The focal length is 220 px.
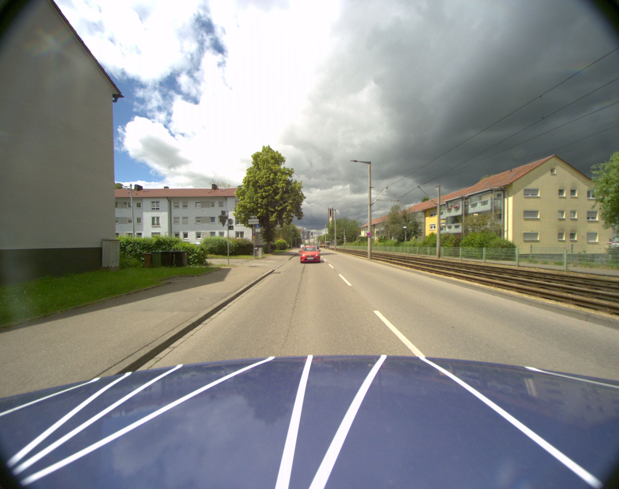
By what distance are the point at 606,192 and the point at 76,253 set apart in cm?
2749

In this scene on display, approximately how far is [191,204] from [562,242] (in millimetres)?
51963

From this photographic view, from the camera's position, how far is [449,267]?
15318 mm

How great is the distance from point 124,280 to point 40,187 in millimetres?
4613

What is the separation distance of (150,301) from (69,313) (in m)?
1.53

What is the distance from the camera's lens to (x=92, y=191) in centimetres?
1007

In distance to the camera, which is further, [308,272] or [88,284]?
[308,272]

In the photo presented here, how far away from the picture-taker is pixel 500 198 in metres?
26.6

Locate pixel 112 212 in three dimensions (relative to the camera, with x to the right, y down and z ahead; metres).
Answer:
(-10.08, -1.72, 11.03)

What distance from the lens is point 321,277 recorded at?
36.0ft

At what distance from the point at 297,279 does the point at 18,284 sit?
9941 millimetres

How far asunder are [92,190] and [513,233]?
3768cm

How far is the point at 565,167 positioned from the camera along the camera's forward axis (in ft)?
85.3

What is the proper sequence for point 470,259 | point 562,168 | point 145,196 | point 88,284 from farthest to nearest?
point 145,196, point 562,168, point 470,259, point 88,284

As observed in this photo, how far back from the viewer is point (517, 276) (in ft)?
34.1

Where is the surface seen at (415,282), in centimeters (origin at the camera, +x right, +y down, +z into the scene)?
(438, 147, 904)

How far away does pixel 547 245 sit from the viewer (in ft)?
85.5

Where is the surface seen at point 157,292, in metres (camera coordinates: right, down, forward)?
(-5.01, 1.50, 7.10)

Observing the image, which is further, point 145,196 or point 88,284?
point 145,196

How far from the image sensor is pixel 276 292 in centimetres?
770

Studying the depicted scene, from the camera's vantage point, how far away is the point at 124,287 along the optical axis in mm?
7357

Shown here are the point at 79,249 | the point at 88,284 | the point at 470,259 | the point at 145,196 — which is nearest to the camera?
the point at 88,284

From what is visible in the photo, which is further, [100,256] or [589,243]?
[589,243]
